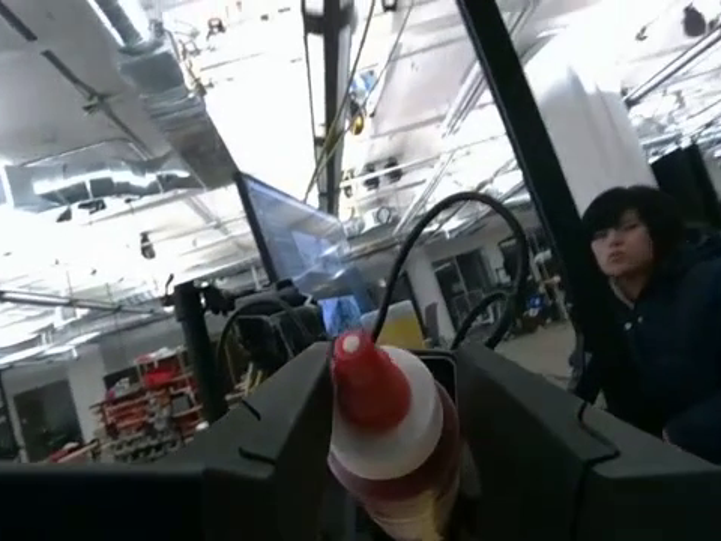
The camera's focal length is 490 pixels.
pixel x=338, y=30 depth (from camera) (feet) ... 6.8
the white cap located at x=421, y=415 depth (feet) ... 0.3
d_depth(pixel x=99, y=266, pixel x=570, y=81) (feet) ... 3.7
Euclidean distance pixel x=15, y=143 to the white cap located at x=421, y=415 (feet) ... 12.5
